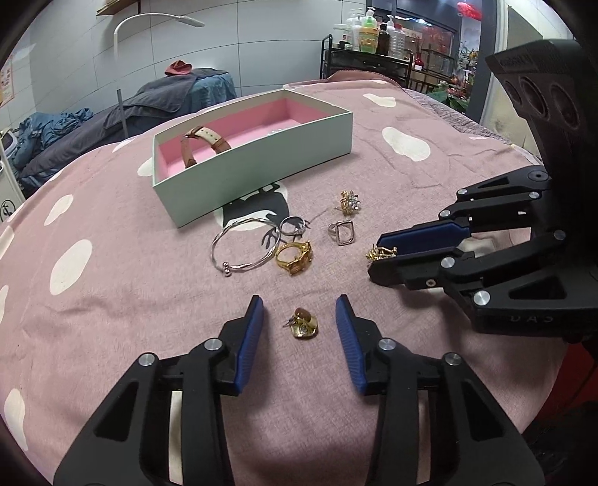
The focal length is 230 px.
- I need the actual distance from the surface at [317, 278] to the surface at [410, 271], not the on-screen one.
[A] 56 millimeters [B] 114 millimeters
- A
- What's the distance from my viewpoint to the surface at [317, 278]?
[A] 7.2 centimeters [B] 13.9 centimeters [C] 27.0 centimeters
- B
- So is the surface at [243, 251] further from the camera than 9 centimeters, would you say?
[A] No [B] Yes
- B
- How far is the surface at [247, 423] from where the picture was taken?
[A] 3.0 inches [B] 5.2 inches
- A
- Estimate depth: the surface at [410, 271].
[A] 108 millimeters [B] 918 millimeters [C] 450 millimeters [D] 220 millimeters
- A
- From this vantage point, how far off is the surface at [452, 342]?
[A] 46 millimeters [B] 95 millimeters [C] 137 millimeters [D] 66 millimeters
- B
